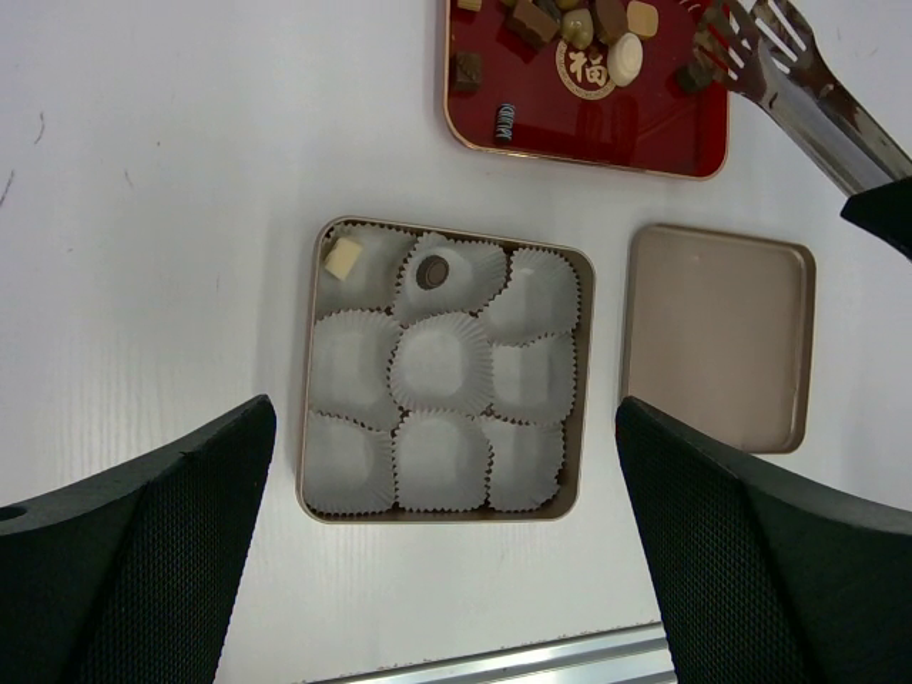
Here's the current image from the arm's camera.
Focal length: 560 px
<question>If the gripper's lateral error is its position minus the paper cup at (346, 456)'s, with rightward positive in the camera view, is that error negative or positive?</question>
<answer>positive</answer>
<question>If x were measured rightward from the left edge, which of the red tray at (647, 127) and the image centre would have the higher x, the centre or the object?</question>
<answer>the object</answer>
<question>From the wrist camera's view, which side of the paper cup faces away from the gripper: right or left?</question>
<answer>left</answer>
